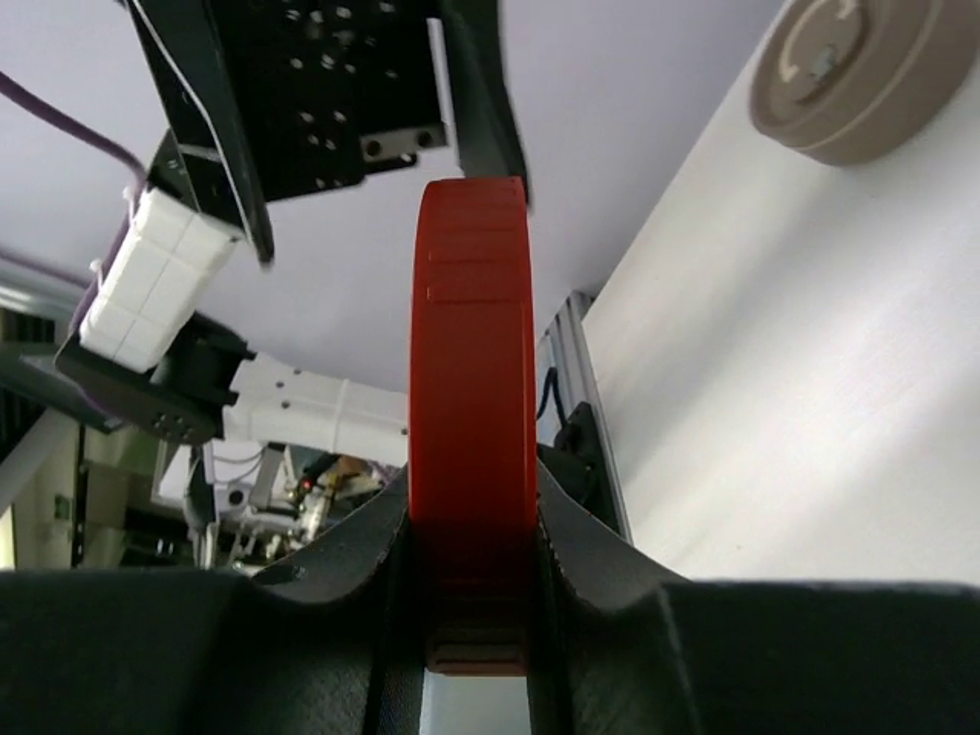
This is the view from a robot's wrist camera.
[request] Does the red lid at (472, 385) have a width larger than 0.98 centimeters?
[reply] Yes.
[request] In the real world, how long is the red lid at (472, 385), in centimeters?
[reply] I make the red lid at (472, 385) about 9.3 centimeters.
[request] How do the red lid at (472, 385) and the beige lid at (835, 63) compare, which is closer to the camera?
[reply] The red lid is closer to the camera.
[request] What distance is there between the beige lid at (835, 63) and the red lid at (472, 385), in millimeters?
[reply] 368 millimeters
